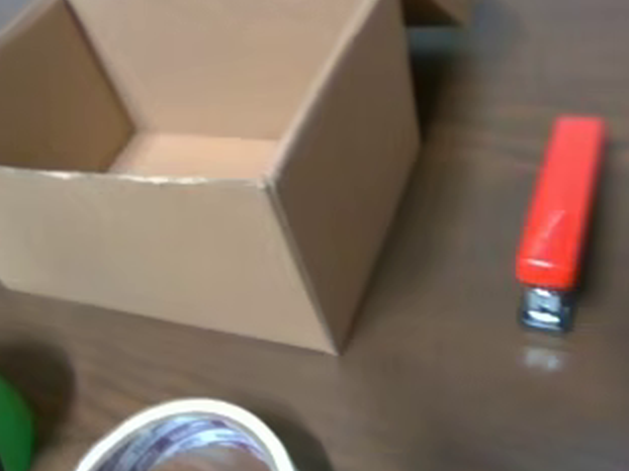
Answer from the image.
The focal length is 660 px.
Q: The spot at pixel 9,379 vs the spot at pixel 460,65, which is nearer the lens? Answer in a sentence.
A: The closer one is the spot at pixel 9,379.
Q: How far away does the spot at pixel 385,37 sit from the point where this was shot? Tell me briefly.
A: Estimated at 11.0 in.
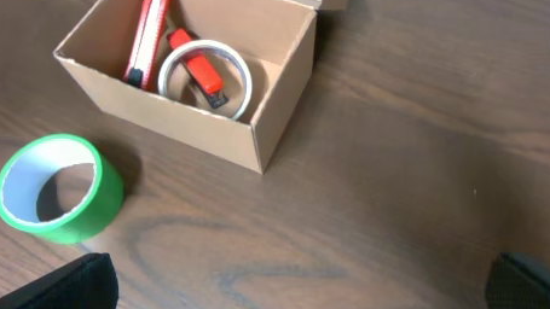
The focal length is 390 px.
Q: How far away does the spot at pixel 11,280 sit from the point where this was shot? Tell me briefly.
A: Estimated at 14.3 in.
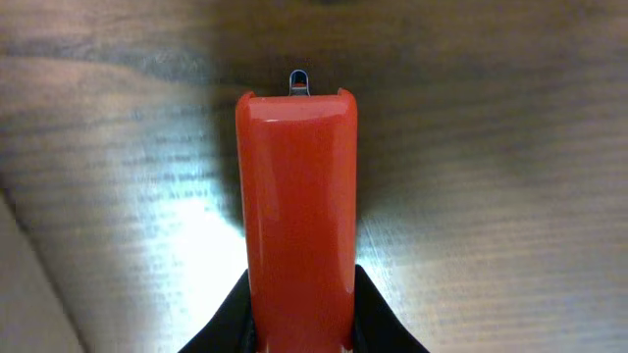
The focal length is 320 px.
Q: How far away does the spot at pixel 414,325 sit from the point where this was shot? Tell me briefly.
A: Estimated at 4.5 in.
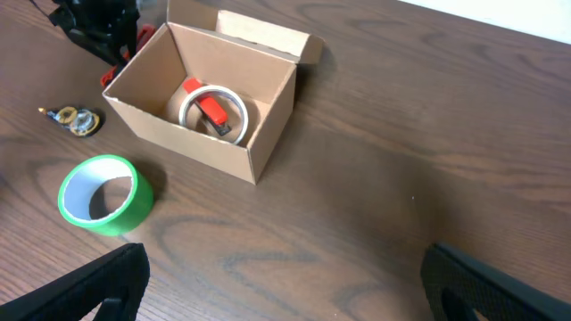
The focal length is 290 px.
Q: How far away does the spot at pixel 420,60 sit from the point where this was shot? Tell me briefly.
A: Estimated at 19.7 in.
